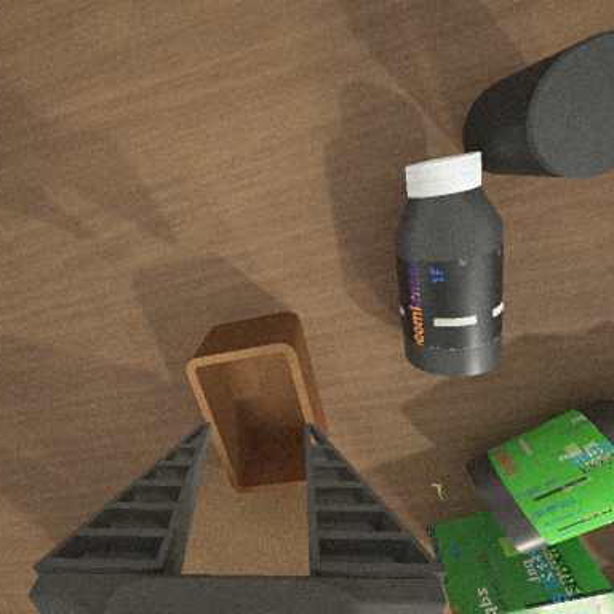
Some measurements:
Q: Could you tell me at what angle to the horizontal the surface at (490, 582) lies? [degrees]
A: 90
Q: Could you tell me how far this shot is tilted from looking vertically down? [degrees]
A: 22
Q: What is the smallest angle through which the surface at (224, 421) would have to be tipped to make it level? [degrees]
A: 89
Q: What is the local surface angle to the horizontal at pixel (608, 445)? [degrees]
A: 60
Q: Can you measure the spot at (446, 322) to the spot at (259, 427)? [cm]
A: 14.4
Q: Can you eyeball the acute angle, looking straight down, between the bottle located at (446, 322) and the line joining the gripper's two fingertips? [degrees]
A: 79
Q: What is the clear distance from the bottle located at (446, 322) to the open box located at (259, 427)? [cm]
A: 5.4
